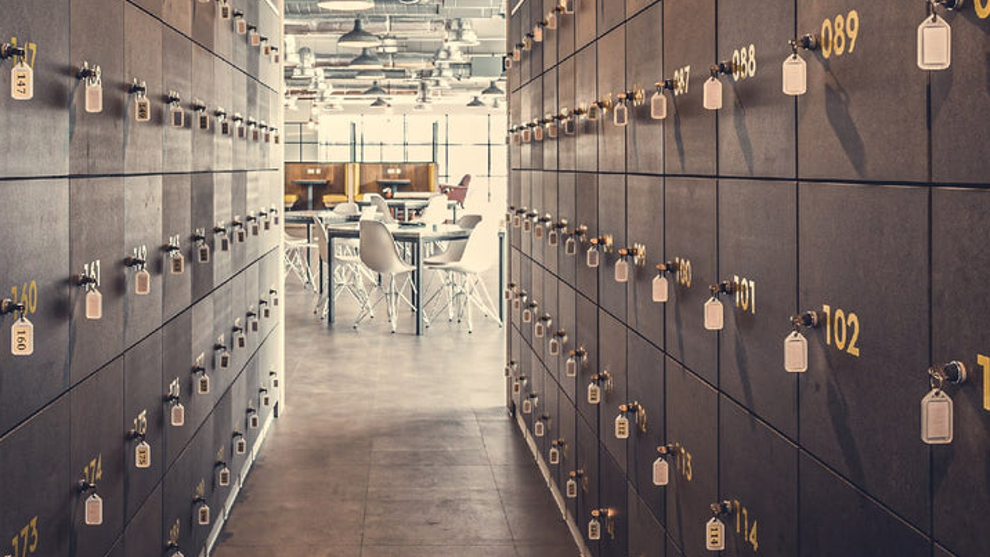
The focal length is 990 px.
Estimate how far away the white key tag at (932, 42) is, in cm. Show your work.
Edge pixels: (934, 13), (934, 71)
Real size ~ 6.8 cm
Apparent size = 71 - 13 = 58 px
Depth = focal length * real size / apparent size = 990 * 6.8 / 58 = 116.1 cm
